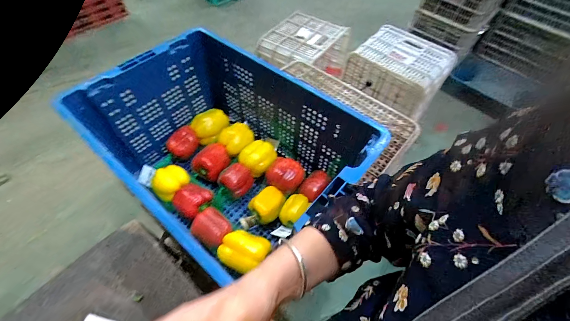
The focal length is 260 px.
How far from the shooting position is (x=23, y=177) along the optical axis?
1.41 meters

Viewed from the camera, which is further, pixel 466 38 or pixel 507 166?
pixel 466 38

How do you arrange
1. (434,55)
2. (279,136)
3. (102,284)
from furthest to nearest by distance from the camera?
(434,55) → (279,136) → (102,284)

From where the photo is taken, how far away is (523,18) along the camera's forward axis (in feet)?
4.94

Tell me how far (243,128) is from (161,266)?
1.515ft

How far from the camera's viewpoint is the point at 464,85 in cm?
181.8

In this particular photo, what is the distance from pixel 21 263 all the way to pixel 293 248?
5.447ft

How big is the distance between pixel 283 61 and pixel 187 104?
720 mm

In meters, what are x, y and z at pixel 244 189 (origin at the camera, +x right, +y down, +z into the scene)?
(-0.109, 0.079, 0.700)

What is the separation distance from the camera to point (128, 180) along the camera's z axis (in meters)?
0.44

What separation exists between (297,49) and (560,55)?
189.6 centimetres

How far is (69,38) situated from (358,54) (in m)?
2.03

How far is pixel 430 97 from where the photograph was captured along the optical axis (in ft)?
4.04

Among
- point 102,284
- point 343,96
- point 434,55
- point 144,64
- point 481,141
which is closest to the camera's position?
point 481,141

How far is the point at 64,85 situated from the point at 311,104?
7.577 ft

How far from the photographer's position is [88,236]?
1347mm

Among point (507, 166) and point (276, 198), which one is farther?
point (276, 198)

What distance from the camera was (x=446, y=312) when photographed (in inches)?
6.25

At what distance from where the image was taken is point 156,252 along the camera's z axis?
18.36 inches

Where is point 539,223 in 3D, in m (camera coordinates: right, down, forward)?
(0.138, 0.034, 0.141)

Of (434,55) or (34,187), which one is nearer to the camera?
(434,55)

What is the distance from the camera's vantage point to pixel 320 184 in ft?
2.26

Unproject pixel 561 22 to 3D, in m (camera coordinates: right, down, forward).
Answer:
(1.651, -0.824, 1.548)
